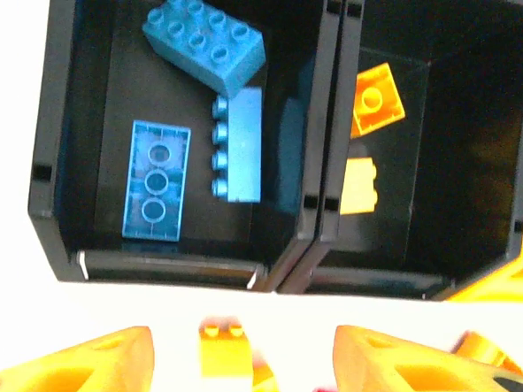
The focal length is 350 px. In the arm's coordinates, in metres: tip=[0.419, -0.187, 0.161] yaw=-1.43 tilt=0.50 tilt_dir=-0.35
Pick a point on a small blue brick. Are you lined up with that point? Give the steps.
Small blue brick: pixel (236, 134)
Spot straight below the gripper: (196, 275)
Error right in the image: about 0.024 m
Error up in the image: about 0.077 m
Image right, in the arm's axes = (cos(yaw), sin(yaw)) = (cos(-1.43), sin(-1.43)) = (0.140, -0.990)
Image up, in the arm's axes = (-sin(yaw), cos(yaw)) = (0.990, 0.140)
Move = error right * image right + error up * image up = 0.024 * (0.140, -0.990) + 0.077 * (0.990, 0.140) = (0.080, -0.013) m
Goal = tip + move = (0.419, -0.187) + (0.080, -0.013) = (0.499, -0.200) m
Length of the move = sqrt(0.080^2 + (-0.013)^2) = 0.081 m
Lined up (within 0.02 m)? 0.081 >= 0.02, so no
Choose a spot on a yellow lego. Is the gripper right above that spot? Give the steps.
Yellow lego: pixel (378, 105)
Spot straight below the gripper: (196, 275)
Error right in the image: about 0.108 m
Error up in the image: about 0.096 m
Image right, in the arm's axes = (cos(yaw), sin(yaw)) = (cos(-1.43), sin(-1.43)) = (0.140, -0.990)
Image up, in the arm's axes = (-sin(yaw), cos(yaw)) = (0.990, 0.140)
Move = error right * image right + error up * image up = 0.108 * (0.140, -0.990) + 0.096 * (0.990, 0.140) = (0.110, -0.093) m
Goal = tip + move = (0.419, -0.187) + (0.110, -0.093) = (0.529, -0.280) m
Length of the move = sqrt(0.110^2 + (-0.093)^2) = 0.144 m
Lined up (within 0.02 m)? 0.144 >= 0.02, so no
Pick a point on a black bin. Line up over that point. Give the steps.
Black bin: pixel (444, 226)
Spot straight below the gripper: (196, 275)
Error right in the image: about 0.165 m
Error up in the image: about 0.023 m
Image right, in the arm's axes = (cos(yaw), sin(yaw)) = (cos(-1.43), sin(-1.43)) = (0.140, -0.990)
Image up, in the arm's axes = (-sin(yaw), cos(yaw)) = (0.990, 0.140)
Move = error right * image right + error up * image up = 0.165 * (0.140, -0.990) + 0.023 * (0.990, 0.140) = (0.046, -0.160) m
Goal = tip + move = (0.419, -0.187) + (0.046, -0.160) = (0.465, -0.347) m
Length of the move = sqrt(0.046^2 + (-0.160)^2) = 0.166 m
Already lined up (within 0.02 m)? 0.166 >= 0.02, so no
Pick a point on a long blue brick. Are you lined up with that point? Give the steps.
Long blue brick: pixel (159, 145)
Spot straight below the gripper: (196, 275)
Error right in the image: about -0.018 m
Error up in the image: about 0.072 m
Image right, in the arm's axes = (cos(yaw), sin(yaw)) = (cos(-1.43), sin(-1.43)) = (0.140, -0.990)
Image up, in the arm's axes = (-sin(yaw), cos(yaw)) = (0.990, 0.140)
Move = error right * image right + error up * image up = -0.018 * (0.140, -0.990) + 0.072 * (0.990, 0.140) = (0.069, 0.028) m
Goal = tip + move = (0.419, -0.187) + (0.069, 0.028) = (0.488, -0.159) m
Length of the move = sqrt(0.069^2 + 0.028^2) = 0.074 m
Lined up (within 0.02 m)? 0.074 >= 0.02, so no
